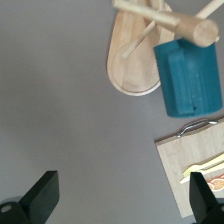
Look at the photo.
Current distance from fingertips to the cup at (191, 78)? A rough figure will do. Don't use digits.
fourteen centimetres
